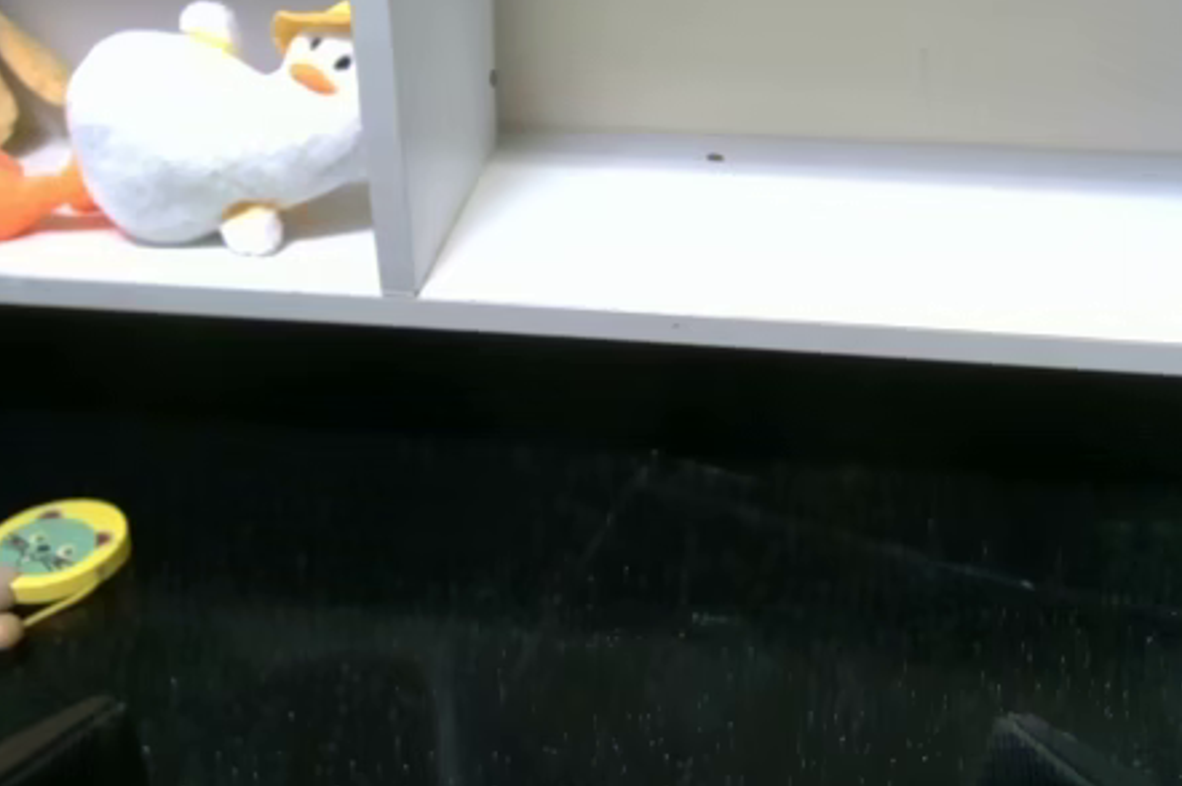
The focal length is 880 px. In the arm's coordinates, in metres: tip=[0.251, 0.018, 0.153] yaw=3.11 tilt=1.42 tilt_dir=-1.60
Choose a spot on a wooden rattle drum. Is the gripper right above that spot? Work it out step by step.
Wooden rattle drum: pixel (57, 549)
Going straight down, the gripper lands: below the picture
Gap right in the picture ≈ -0.187 m
Gap up in the picture ≈ 0.168 m
Picture right, in the arm's axes = (cos(yaw), sin(yaw)) = (cos(3.11), sin(3.11)) = (-1.000, 0.032)
Picture up, in the arm's axes = (-sin(yaw), cos(yaw)) = (-0.032, -1.000)
Move = gap right × picture right + gap up × picture up = -0.187 × (-1.000, 0.032) + 0.168 × (-0.032, -1.000) = (0.182, -0.174) m
Goal = tip + move = (0.251, 0.018) + (0.182, -0.174) = (0.433, -0.156) m
Length of the move = √(0.182² + (-0.174)²) = 0.252 m
Lined up (within 0.02 m)? 0.252 ≥ 0.02, so no
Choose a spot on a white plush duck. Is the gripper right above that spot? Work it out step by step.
White plush duck: pixel (209, 140)
Going straight down, the gripper lands: below the picture
Gap right in the picture ≈ -0.128 m
Gap up in the picture ≈ 0.248 m
Picture right, in the arm's axes = (cos(yaw), sin(yaw)) = (cos(3.11), sin(3.11)) = (-1.000, 0.032)
Picture up, in the arm's axes = (-sin(yaw), cos(yaw)) = (-0.032, -1.000)
Move = gap right × picture right + gap up × picture up = -0.128 × (-1.000, 0.032) + 0.248 × (-0.032, -1.000) = (0.120, -0.252) m
Goal = tip + move = (0.251, 0.018) + (0.120, -0.252) = (0.371, -0.234) m
Length of the move = √(0.120² + (-0.252)²) = 0.279 m
Lined up (within 0.02 m)? 0.279 ≥ 0.02, so no
